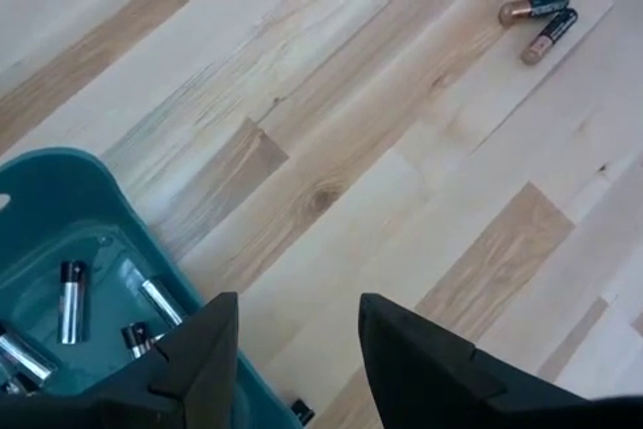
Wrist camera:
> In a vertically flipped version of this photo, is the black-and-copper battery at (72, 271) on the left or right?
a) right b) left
b
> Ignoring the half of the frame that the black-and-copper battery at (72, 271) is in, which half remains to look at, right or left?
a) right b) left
a
